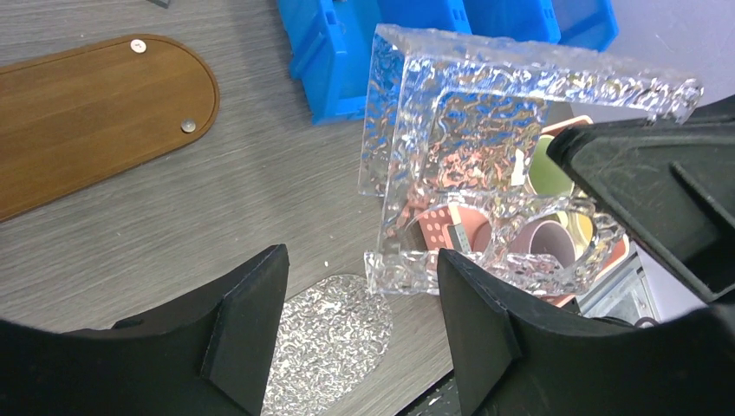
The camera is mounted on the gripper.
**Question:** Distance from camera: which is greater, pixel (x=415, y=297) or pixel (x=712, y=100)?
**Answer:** Pixel (x=712, y=100).

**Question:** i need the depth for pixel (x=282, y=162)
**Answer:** 39.1 cm.

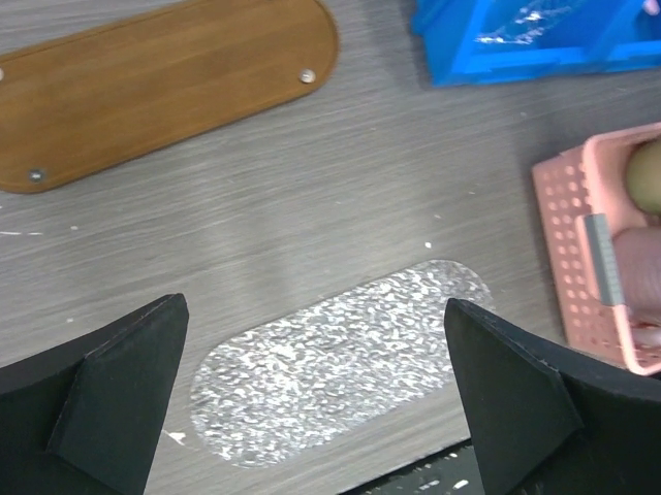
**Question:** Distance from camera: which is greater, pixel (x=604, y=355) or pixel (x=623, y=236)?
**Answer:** Pixel (x=623, y=236).

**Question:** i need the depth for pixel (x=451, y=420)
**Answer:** 42.9 cm.

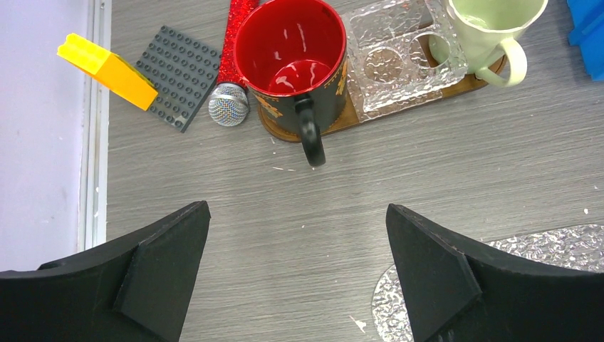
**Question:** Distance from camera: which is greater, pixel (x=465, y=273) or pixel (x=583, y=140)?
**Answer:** Pixel (x=583, y=140).

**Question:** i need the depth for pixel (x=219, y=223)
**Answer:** 39.3 cm.

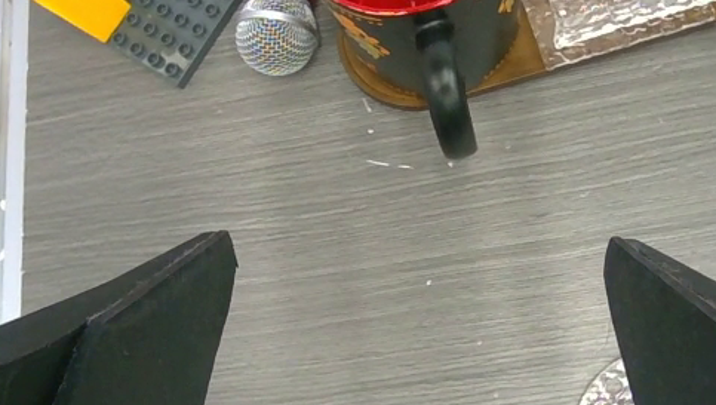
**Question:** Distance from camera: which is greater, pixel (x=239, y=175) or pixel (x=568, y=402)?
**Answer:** Pixel (x=239, y=175).

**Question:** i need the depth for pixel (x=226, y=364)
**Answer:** 40.4 cm.

